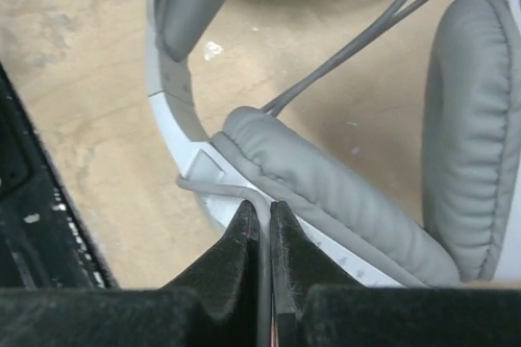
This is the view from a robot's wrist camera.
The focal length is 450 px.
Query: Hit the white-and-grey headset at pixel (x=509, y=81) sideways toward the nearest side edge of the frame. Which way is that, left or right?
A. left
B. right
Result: B.
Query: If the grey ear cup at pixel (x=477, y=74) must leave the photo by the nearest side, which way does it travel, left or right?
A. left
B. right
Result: B.
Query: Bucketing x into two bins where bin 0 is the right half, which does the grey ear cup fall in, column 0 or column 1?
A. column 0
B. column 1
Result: A.
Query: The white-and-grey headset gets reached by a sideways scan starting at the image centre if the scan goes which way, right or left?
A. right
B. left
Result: A.
